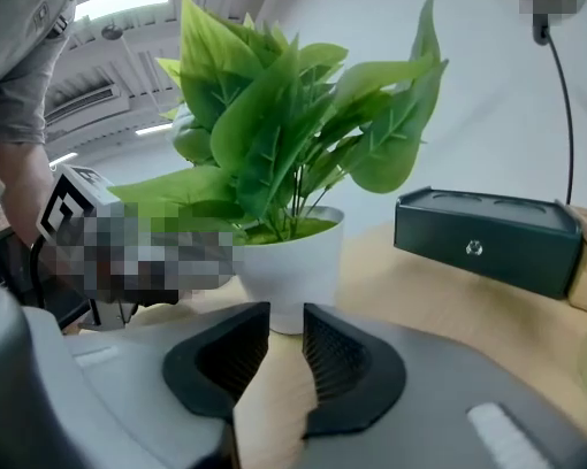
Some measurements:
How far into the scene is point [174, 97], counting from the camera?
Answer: Approximately 87.3 inches.
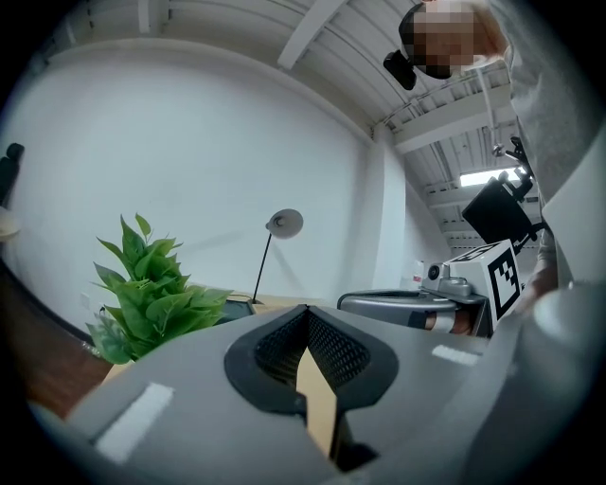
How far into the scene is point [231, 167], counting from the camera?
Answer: Approximately 30.7 inches.
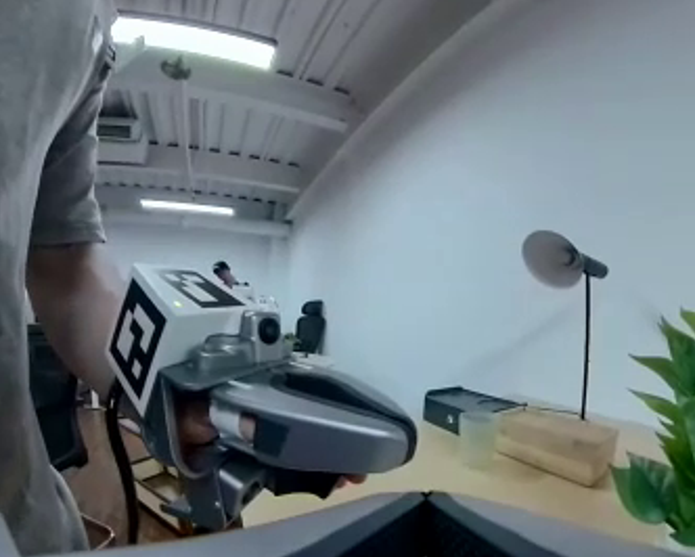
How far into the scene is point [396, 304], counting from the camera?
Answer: Approximately 75.4 inches.
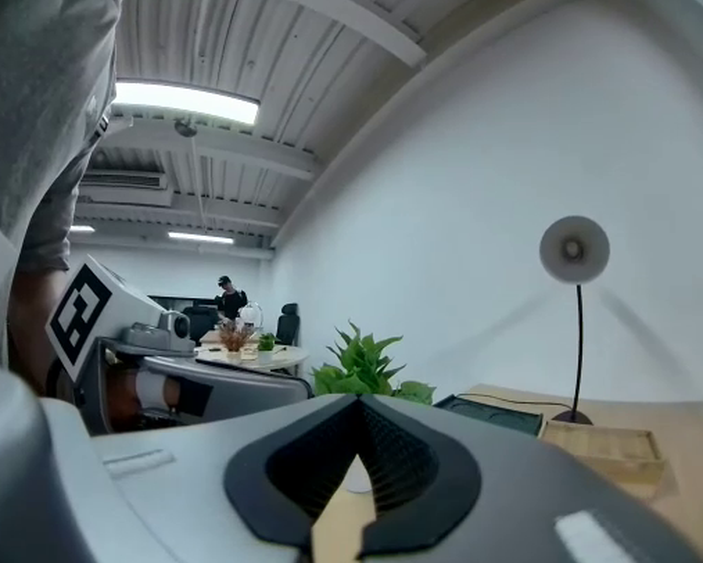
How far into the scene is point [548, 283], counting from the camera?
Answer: Approximately 22.1 inches.
